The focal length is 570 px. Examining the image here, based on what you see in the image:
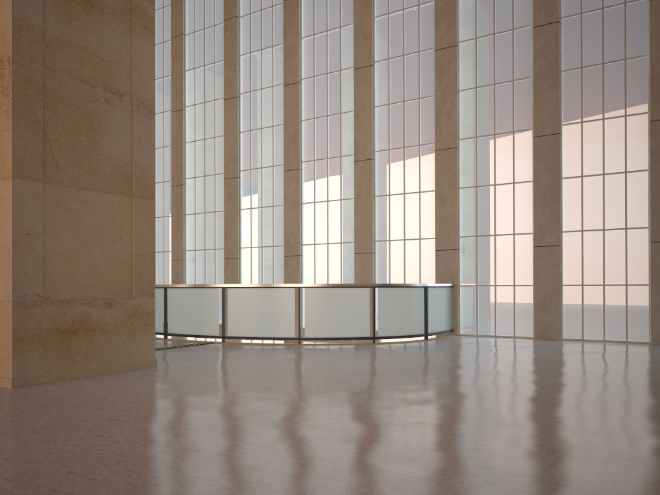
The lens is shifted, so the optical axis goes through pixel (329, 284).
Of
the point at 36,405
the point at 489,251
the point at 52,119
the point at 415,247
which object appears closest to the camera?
the point at 36,405

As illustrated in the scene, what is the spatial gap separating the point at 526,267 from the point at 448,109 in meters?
6.08

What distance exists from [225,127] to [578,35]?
14.4 metres

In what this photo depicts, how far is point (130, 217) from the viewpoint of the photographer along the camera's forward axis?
38.0 feet

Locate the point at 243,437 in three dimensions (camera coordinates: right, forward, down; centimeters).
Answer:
(-97, 638, 170)

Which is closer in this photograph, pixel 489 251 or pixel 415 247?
pixel 489 251

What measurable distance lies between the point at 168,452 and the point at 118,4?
31.3ft

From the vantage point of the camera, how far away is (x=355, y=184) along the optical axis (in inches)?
852

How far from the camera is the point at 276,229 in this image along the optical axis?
78.1 feet

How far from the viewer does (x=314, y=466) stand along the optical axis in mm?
5337

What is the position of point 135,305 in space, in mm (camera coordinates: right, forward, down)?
(-3978, 11636, 427)

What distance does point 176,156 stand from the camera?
1053 inches

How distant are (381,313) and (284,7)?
1431cm

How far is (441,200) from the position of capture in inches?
781

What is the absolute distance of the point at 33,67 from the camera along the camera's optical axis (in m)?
9.85

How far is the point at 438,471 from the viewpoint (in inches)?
204

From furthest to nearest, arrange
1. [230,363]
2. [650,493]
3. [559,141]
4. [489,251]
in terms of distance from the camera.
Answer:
[489,251], [559,141], [230,363], [650,493]

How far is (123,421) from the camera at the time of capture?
716cm

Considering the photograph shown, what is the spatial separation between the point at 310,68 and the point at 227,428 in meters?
19.2

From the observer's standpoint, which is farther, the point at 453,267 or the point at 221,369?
the point at 453,267

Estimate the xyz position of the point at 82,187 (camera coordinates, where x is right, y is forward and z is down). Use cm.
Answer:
(-463, 1067, -182)

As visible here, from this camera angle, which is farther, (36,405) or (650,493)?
(36,405)

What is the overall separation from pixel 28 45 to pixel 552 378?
35.7ft
